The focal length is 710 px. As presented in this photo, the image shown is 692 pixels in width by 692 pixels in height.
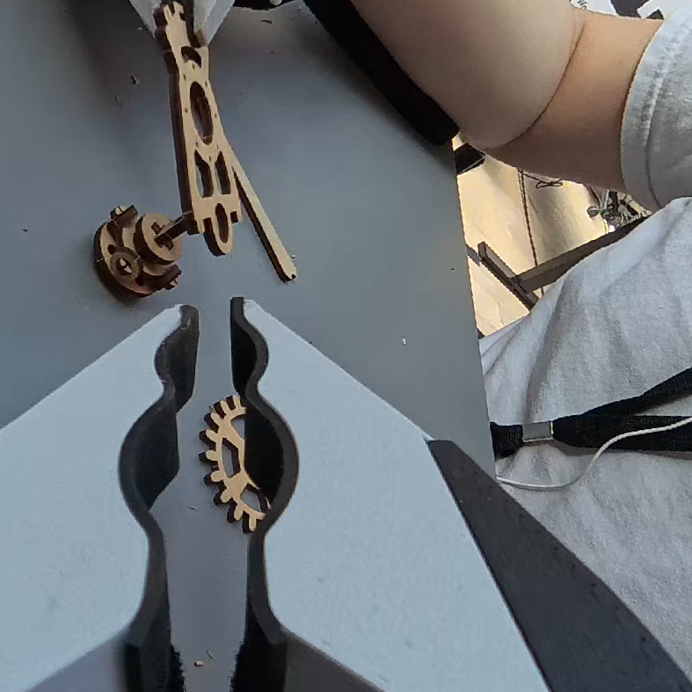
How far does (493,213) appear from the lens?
10.674ft

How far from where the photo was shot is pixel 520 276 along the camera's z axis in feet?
9.670

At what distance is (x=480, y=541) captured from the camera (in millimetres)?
84

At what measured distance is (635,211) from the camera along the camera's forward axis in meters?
4.308

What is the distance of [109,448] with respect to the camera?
0.295 feet

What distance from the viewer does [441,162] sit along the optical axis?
47.2cm
